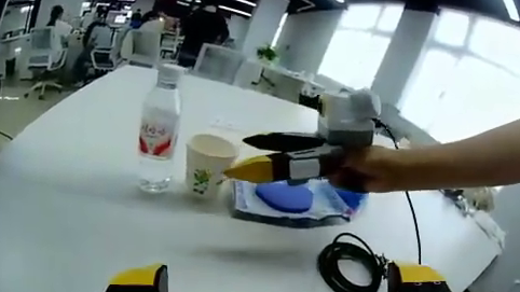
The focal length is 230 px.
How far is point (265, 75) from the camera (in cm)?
516.2
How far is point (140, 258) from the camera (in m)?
0.209
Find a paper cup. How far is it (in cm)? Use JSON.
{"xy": [201, 164], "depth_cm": 29.3}
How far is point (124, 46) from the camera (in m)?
2.010
